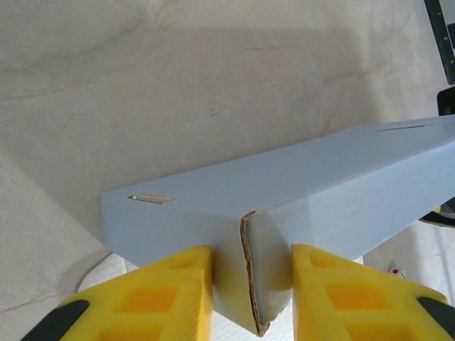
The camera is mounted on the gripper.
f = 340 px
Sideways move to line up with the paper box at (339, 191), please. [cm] Should be 2.9 centimeters right.
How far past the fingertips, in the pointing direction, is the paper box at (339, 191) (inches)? 0.9 inches along the approach axis.
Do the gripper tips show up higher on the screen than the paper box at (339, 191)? No.
